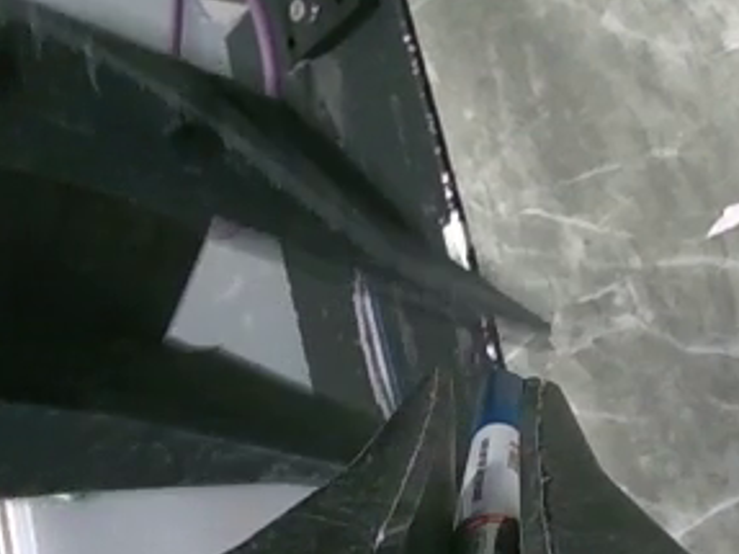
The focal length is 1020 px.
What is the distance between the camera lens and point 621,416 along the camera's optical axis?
1.122 ft

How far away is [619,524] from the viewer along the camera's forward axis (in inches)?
3.48

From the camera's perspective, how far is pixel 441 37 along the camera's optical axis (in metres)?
0.41

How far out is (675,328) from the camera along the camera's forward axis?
1.062 feet

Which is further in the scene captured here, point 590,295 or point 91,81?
point 590,295

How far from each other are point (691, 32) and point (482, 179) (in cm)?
10.7

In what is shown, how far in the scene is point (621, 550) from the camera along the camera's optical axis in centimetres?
8.2

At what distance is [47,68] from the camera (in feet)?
0.50

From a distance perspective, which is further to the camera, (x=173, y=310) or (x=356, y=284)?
(x=356, y=284)

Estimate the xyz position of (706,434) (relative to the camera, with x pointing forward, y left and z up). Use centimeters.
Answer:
(31.5, -10.9, -5.1)

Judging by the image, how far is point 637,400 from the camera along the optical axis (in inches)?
13.25

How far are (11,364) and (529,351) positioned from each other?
222mm

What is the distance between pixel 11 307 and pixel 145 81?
53mm

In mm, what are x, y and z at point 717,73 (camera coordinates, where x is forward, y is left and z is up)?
(309, -110, 65)

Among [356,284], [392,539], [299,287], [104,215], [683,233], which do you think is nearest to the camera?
[392,539]

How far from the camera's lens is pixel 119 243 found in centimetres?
20.4

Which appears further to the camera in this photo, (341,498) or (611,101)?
(611,101)

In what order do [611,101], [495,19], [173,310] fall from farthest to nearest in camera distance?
[495,19] > [611,101] > [173,310]

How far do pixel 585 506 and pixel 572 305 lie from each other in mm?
272

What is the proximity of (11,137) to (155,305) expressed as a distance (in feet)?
0.24

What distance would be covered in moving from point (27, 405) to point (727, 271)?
21.6 centimetres

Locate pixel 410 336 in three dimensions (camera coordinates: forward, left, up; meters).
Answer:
(0.428, -0.018, -0.025)

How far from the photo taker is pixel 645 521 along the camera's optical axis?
0.294 feet
